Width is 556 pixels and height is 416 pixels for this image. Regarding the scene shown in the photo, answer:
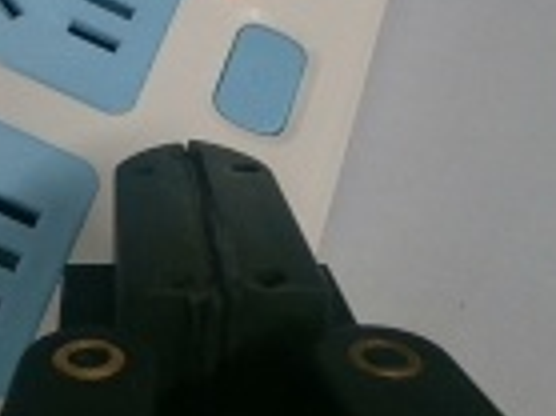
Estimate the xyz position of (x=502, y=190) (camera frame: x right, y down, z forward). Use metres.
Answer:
(0.042, -0.004, 0.180)

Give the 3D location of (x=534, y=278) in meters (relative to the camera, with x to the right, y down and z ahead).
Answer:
(0.046, 0.013, 0.175)

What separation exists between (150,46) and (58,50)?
1.4 centimetres

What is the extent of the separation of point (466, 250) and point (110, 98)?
8.0 centimetres

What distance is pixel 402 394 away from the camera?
7.2 cm

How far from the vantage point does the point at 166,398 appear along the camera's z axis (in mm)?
80

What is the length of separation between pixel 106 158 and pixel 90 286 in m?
0.022

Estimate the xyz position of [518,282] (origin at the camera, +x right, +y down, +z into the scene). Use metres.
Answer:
(0.043, 0.013, 0.173)

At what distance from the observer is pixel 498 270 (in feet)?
0.566

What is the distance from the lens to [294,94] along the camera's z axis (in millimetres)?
133

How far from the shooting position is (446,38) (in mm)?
189

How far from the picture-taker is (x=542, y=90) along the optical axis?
193 millimetres

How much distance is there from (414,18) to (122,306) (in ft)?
0.415

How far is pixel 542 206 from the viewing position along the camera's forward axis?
0.597 ft

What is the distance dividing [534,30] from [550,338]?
0.068 metres

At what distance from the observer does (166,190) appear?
9.2 cm

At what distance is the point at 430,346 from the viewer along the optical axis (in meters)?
0.079
